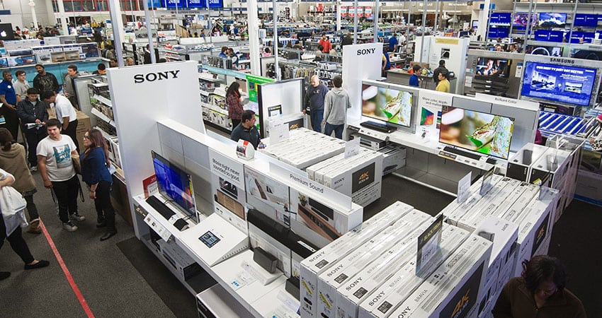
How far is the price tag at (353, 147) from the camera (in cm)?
451.6
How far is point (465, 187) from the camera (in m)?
3.104
